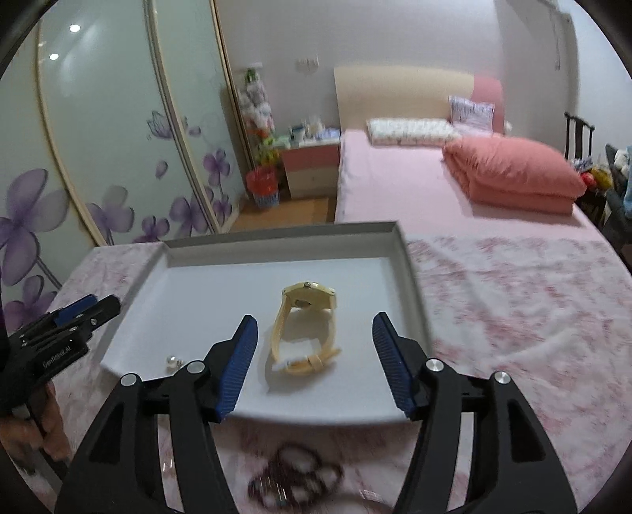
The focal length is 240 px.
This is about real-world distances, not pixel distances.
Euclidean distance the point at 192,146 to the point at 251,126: 62 centimeters
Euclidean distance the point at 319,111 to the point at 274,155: 54 centimeters
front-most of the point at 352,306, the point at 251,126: the point at 352,306
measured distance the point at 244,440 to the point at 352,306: 16 centimeters
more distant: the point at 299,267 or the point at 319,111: the point at 319,111
